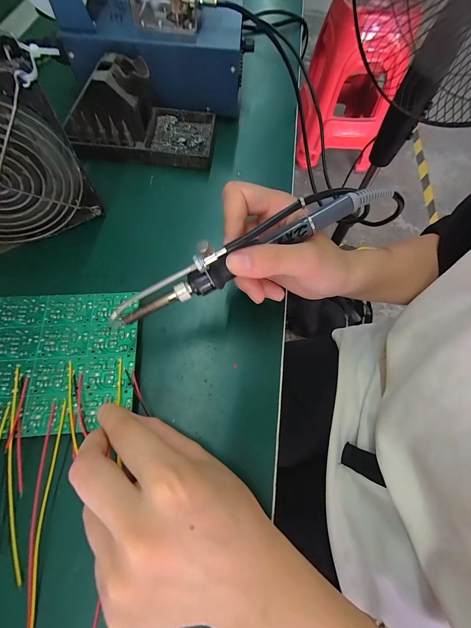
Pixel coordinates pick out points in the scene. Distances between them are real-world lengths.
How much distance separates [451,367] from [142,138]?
351mm

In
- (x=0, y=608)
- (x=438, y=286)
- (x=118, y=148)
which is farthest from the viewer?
(x=118, y=148)

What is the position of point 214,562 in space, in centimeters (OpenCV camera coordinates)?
(-1.0, 11.3, 12.5)

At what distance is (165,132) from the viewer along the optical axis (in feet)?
1.031

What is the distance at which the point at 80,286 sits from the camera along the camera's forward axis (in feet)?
0.855

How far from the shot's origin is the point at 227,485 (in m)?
0.145

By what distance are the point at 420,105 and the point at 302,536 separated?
0.690 metres

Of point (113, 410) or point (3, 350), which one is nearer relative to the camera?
point (113, 410)

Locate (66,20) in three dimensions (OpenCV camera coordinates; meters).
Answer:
(-0.162, -0.280, 0.262)

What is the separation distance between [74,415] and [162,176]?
9.61 inches

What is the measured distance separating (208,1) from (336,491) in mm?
539

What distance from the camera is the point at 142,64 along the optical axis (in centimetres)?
26.0

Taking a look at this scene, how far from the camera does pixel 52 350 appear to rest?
7.88 inches

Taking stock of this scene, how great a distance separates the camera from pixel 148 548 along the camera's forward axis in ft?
0.360

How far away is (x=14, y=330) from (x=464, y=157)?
7.069ft

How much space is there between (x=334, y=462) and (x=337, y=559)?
0.086 m

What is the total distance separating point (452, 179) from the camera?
147.7 centimetres

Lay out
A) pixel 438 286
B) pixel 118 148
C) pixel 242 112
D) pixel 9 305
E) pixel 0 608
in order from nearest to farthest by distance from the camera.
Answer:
pixel 0 608 < pixel 9 305 < pixel 438 286 < pixel 118 148 < pixel 242 112

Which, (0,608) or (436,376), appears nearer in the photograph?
(0,608)

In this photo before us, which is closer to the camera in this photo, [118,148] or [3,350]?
[3,350]

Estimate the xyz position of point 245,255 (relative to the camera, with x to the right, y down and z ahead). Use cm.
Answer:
(0.6, -3.6, 17.0)

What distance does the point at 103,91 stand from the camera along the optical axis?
0.251 metres

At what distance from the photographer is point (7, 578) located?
0.158 metres
